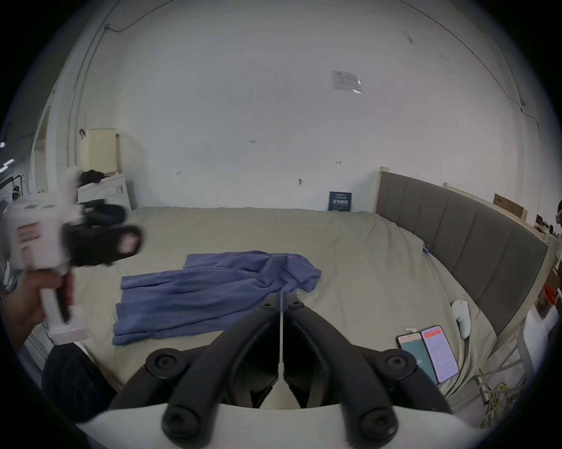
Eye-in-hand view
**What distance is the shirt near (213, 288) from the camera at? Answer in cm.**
40.5 cm

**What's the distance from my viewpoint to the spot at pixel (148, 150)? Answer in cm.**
108.2 cm

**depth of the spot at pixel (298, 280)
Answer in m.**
0.432 m

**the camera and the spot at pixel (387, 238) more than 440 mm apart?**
yes

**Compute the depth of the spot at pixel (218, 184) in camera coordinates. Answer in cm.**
119.0 cm

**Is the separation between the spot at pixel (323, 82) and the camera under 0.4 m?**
no

